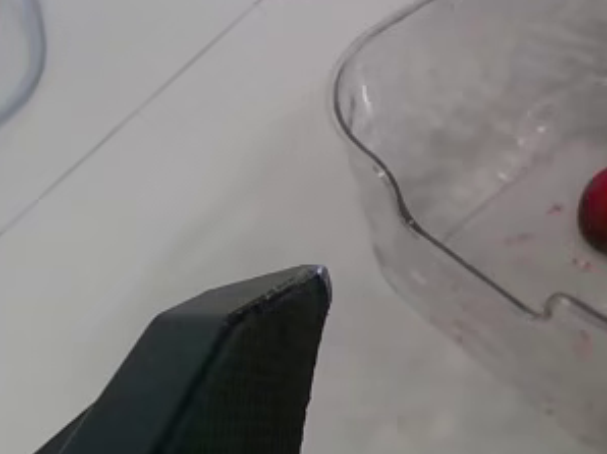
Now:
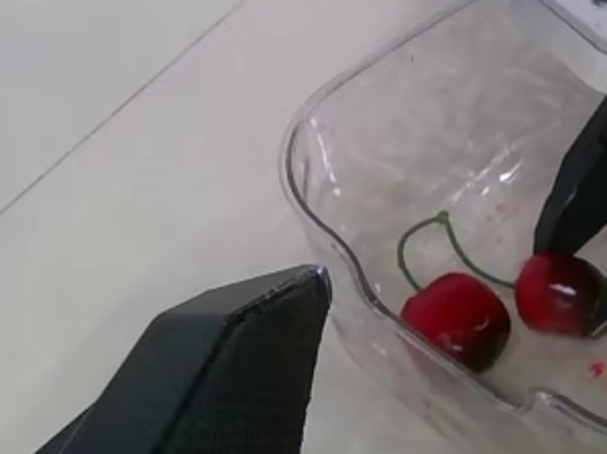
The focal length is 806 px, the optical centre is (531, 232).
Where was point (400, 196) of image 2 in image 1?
[440, 139]
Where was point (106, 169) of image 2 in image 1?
[172, 119]
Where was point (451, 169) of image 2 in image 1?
[488, 119]
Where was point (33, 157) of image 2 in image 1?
[107, 108]
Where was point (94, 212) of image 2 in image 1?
[161, 157]
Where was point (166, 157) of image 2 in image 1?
[225, 108]
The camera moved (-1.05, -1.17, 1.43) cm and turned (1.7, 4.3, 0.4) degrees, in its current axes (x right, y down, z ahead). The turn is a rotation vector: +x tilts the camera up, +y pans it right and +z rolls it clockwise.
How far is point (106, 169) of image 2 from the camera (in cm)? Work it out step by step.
Match in image 1: (172, 119)
Lens distortion: small
Without the rotation = (172, 119) rotated by (-1.7, -4.3, -0.4) degrees = (98, 142)
Parallax in y = 142 − 169 = -27 px
Pixels from centre = 142 − 232 = -90 px
Depth = (focal length × move down − pixels from centre × move ahead) ÷ parallax = (806 × (-1.17) − (-90) × 1.43) ÷ (-27) = (-943.02 − (-128.7)) ÷ (-27) = -814.32 ÷ (-27) = 30.2 cm
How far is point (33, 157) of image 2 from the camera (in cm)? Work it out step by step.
Match in image 1: (107, 108)
Lens distortion: too large to triangulate
Depth by eye ≈ 30.0 cm
